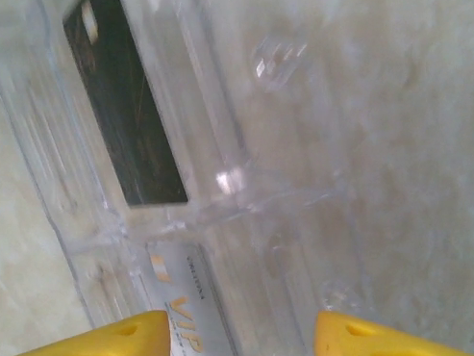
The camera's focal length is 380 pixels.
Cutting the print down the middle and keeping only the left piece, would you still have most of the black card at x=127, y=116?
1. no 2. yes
2
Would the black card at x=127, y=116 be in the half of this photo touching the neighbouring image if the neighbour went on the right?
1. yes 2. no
2
